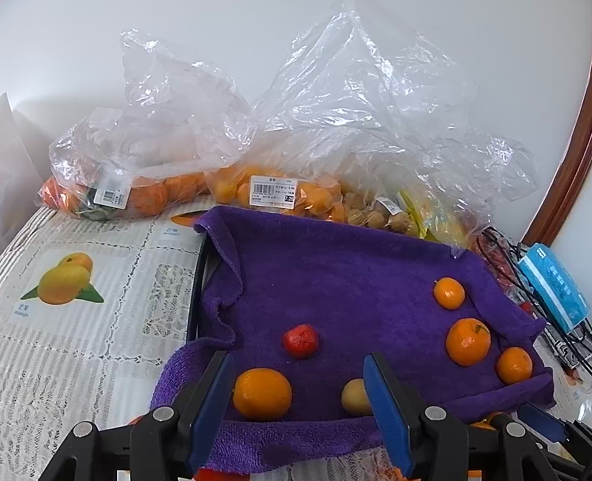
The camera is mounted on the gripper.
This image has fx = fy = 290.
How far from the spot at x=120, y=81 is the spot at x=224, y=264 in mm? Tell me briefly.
Roughly 343 mm.
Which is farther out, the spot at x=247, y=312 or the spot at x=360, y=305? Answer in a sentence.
I'd go with the spot at x=360, y=305.
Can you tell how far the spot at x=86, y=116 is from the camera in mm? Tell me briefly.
202 mm or so.
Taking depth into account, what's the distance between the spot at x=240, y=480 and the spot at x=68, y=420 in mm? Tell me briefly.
Best guess: 114 mm.
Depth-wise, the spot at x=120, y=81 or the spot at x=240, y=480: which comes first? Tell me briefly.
The spot at x=240, y=480, it seems.
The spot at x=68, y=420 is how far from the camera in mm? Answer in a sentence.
It's about 108 mm away.
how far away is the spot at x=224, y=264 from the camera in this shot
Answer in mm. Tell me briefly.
Roughly 240 mm from the viewpoint.
